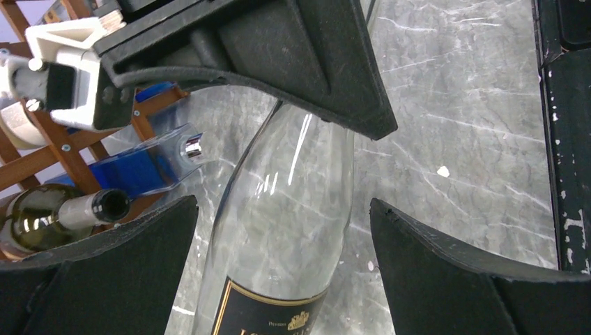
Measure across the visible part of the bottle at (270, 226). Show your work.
Physical size: about 7.4 cm
Edge pixels: (217, 213), (342, 245)
Size in the image = sqrt((342 - 217)^2 + (245 - 213)^2) = 129 px
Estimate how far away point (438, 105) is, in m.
0.283
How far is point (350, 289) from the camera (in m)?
0.278
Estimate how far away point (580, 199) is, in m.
0.212
